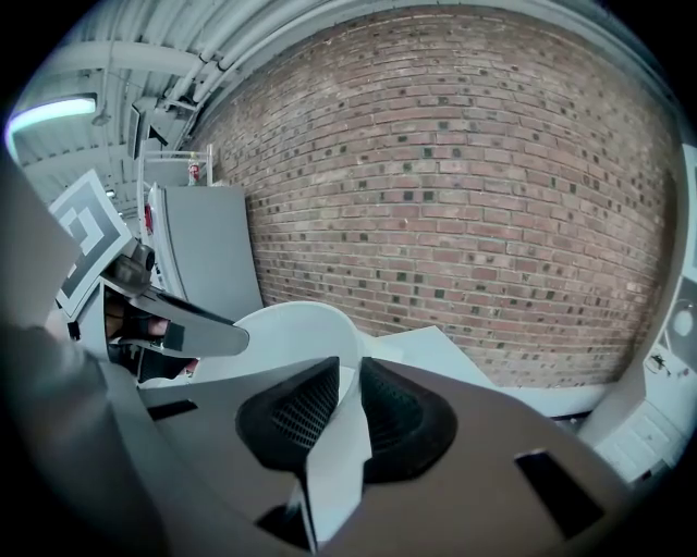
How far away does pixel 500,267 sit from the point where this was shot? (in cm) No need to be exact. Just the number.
54

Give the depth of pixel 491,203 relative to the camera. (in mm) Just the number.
484

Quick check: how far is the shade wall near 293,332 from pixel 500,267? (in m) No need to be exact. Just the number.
0.78

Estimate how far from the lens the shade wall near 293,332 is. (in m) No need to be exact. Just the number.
0.17

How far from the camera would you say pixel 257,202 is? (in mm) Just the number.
971

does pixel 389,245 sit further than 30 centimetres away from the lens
Yep

